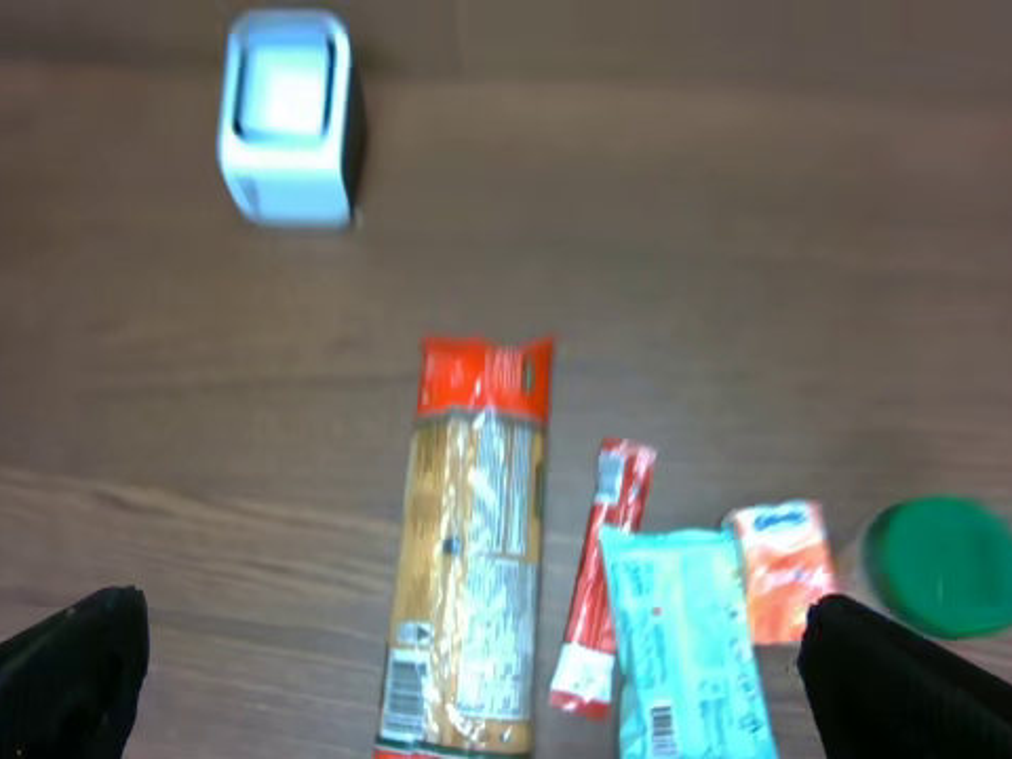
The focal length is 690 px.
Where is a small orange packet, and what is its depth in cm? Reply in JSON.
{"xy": [781, 570], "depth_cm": 37.2}
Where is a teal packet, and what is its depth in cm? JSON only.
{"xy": [679, 641], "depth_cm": 36.4}
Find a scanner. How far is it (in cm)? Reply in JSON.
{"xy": [289, 114], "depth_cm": 47.8}
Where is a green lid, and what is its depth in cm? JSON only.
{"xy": [947, 568], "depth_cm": 31.4}
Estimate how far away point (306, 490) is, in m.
0.441
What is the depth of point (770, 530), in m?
0.381
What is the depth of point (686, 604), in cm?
37.0
